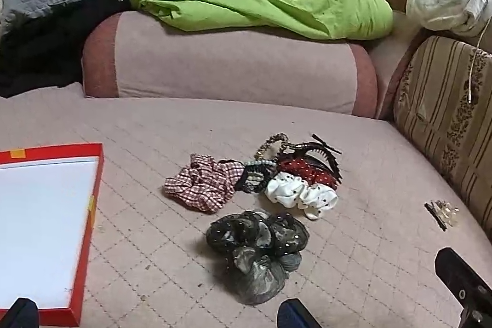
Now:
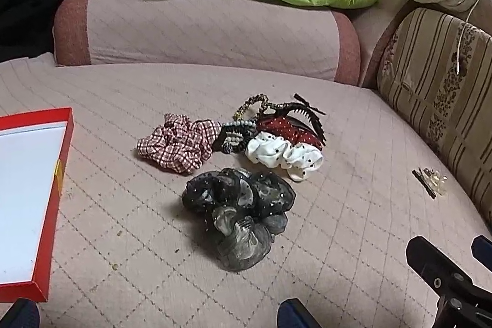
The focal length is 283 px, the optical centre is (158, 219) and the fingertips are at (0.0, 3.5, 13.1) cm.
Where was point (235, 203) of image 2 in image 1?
[254, 244]
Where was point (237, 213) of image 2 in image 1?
[255, 252]
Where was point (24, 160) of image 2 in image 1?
[57, 191]
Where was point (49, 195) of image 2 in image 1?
[84, 228]
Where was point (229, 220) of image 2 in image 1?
[248, 259]
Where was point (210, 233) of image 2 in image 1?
[231, 271]
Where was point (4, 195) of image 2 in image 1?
[39, 224]
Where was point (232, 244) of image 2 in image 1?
[250, 281]
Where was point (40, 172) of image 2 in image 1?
[72, 204]
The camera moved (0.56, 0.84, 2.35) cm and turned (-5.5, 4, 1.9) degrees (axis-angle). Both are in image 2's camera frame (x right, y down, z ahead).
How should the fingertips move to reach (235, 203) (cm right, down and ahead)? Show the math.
In image 1: (254, 244)
Lens distortion: too large to triangulate
Estimated depth ≈ 21.4 cm
Right of the camera = (x - centre x) * depth / focal length = (235 - 158) * 21.4 / 283 = 5.8 cm
Down from the camera = (y - centre y) * depth / focal length = (203 - 219) * 21.4 / 283 = -1.2 cm
Offset = (right, down, depth) - fingertips = (5.8, -1.2, 21.4) - (0.0, 3.5, 13.1) = (5.8, -4.7, 8.3) cm
Between the fingers? no
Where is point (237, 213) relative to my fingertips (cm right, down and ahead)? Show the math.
In image 1: (255, 252)
Lens distortion: small
Without the rotation = (255, 252) rotated by (5.5, -4, -1.9) degrees = (233, 221)
Disparity in y = 221 - 213 = 8 px, too small to triangulate
Estimated depth ≈ 21.0 cm
Right of the camera = (x - centre x) * depth / focal length = (237 - 158) * 21.0 / 283 = 5.9 cm
Down from the camera = (y - centre y) * depth / focal length = (213 - 219) * 21.0 / 283 = -0.4 cm
Offset = (right, down, depth) - fingertips = (5.9, -0.4, 21.0) - (0.0, 3.5, 13.1) = (5.9, -3.9, 7.9) cm
Between the fingers? no
